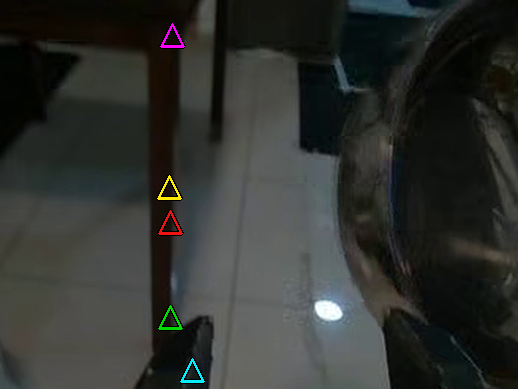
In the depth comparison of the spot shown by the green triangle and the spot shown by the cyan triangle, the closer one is the spot shown by the cyan triangle.
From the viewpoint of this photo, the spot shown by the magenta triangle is 82.2 cm away.
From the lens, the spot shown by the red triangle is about 96.4 cm away.
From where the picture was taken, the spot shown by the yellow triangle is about 93.4 cm away.
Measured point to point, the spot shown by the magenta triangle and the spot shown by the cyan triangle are 77.7 cm apart.
